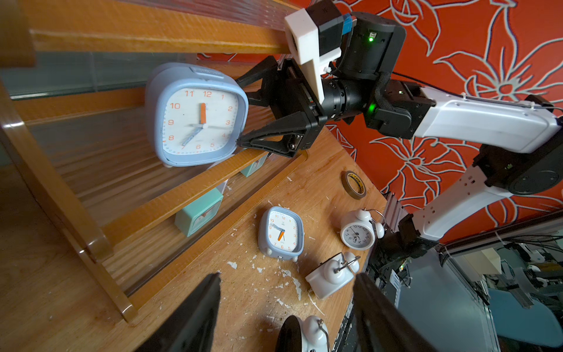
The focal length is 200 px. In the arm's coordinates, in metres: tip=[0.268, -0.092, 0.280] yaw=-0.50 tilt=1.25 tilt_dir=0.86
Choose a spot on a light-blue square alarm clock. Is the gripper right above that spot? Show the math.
Light-blue square alarm clock: at (197, 115)
Spot straight below the gripper: (182, 328)
Offset right in the picture ≈ -0.068 m (measured in the arm's xy plane; from this camera angle, the point appears right of the landing spot)
Offset up in the picture ≈ 0.141 m
Picture right, in the arm's axes = (cos(yaw), sin(yaw)) = (cos(-0.50), sin(-0.50)) = (0.878, -0.479)
Picture up, in the arm's axes = (-sin(yaw), cos(yaw)) = (0.479, 0.878)
Move = offset right · picture right + offset up · picture up = -0.068 · (0.878, -0.479) + 0.141 · (0.479, 0.878) = (0.008, 0.156) m
Target = tip + move = (0.268, -0.092) + (0.008, 0.156) = (0.276, 0.064) m
Length of the move = √(0.008² + 0.156²) = 0.156 m
Lined up (within 0.02 m)? 0.156 ≥ 0.02, so no
